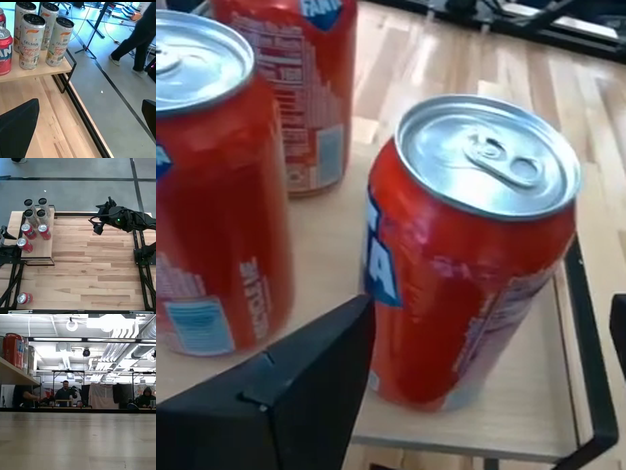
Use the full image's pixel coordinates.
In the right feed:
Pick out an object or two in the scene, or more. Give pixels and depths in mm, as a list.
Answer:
- can (468, 250): 113 mm

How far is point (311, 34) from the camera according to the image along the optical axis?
0.651ft

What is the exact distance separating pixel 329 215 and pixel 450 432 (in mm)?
138

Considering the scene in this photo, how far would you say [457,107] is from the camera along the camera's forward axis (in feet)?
0.437

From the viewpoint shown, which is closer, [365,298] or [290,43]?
[365,298]

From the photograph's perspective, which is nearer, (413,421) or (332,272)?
(413,421)

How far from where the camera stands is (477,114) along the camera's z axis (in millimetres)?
133

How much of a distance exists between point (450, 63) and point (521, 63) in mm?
140

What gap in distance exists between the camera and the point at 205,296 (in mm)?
166

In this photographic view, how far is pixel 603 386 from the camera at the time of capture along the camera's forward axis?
0.170m

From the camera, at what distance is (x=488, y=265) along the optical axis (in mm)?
114

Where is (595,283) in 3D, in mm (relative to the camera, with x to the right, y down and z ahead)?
(218, 51, 439)

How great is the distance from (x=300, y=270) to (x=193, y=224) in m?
0.099

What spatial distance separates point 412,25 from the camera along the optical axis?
0.802m

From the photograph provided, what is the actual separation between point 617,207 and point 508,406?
0.422 metres

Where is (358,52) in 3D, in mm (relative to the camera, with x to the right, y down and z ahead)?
(-49, -289, 707)

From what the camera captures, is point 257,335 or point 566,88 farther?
point 566,88

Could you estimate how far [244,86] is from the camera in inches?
5.18
